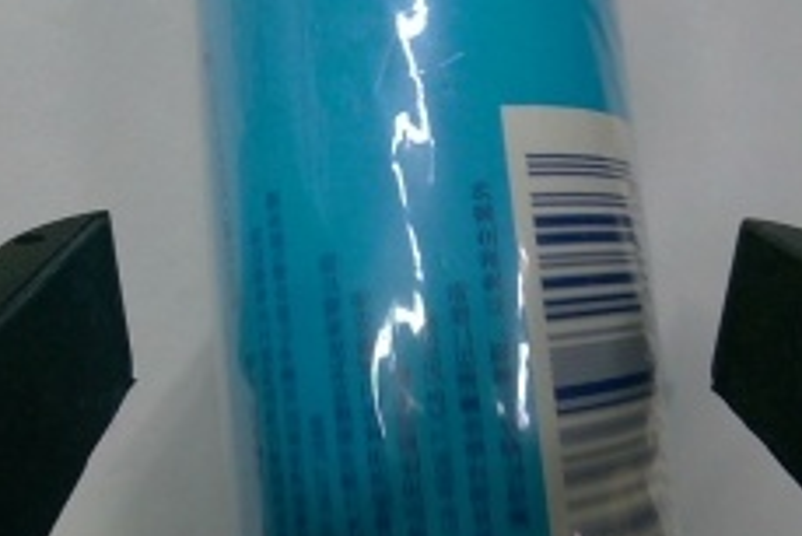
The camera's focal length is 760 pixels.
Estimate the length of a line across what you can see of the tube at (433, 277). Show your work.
True size ≈ 5.0 cm
Endpoints: (225, 293), (644, 261)
Apparent size = √((644 - 225)² + (293 - 261)²) = 420 px
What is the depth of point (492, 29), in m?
0.084
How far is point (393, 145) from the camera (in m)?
0.083
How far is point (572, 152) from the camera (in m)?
0.085
